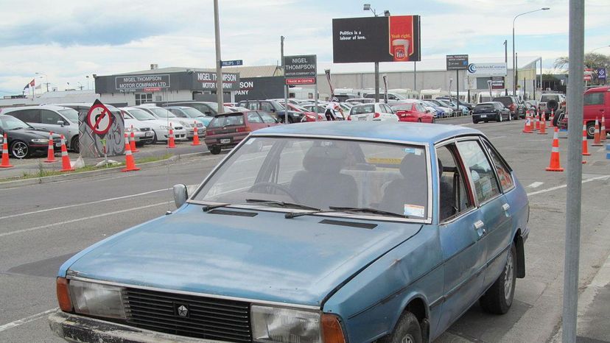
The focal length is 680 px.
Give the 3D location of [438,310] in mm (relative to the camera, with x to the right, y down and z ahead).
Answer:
(811, 842, 4102)

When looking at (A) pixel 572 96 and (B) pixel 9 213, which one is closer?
(A) pixel 572 96

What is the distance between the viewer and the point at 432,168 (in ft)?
14.8

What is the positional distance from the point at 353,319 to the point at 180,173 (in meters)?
14.9

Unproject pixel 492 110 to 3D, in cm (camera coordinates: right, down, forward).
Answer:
(1272, -412, 4588)

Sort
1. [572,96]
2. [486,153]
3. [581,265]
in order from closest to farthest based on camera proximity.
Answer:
[572,96]
[486,153]
[581,265]

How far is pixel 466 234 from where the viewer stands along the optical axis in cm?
459

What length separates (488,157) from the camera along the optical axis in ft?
19.1

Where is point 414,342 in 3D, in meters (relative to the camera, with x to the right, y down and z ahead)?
(0.61, 0.95, 3.74)

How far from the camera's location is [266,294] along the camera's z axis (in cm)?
318

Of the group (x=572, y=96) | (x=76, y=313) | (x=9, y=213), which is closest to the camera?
(x=572, y=96)

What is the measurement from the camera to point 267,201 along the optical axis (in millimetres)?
4559

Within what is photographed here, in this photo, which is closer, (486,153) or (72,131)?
(486,153)

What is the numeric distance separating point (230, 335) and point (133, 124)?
85.3ft

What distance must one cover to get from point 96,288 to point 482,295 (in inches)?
131

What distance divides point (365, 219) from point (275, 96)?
70292 mm

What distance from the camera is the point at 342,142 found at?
482 centimetres

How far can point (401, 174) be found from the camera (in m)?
4.54

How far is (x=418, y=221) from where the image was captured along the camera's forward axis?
4184mm

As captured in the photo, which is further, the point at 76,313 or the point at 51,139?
the point at 51,139

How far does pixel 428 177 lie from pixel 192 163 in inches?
682

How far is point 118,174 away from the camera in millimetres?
18281

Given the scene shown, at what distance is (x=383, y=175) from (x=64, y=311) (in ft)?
7.08
